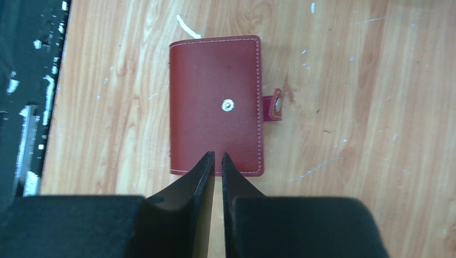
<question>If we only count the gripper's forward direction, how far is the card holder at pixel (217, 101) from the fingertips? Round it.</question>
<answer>5 cm.</answer>
